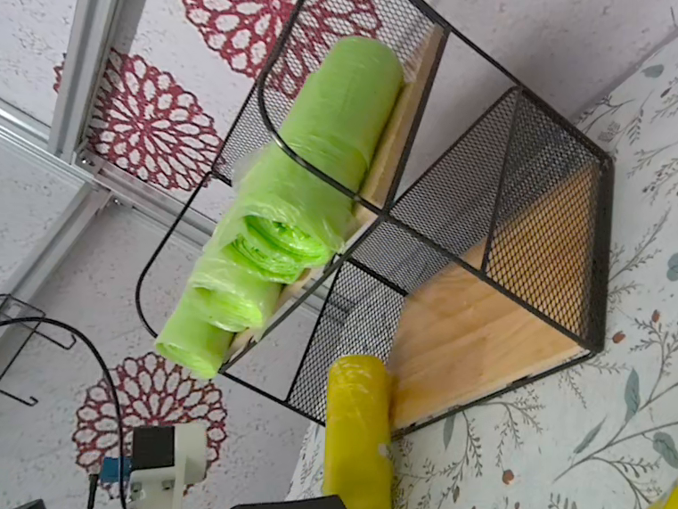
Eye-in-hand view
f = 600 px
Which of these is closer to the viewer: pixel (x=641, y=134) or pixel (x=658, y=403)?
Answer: pixel (x=658, y=403)
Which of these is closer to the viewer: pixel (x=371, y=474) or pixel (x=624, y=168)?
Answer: pixel (x=624, y=168)
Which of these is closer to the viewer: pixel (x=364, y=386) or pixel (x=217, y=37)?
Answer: pixel (x=364, y=386)
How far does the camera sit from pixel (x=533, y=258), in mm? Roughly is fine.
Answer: 449
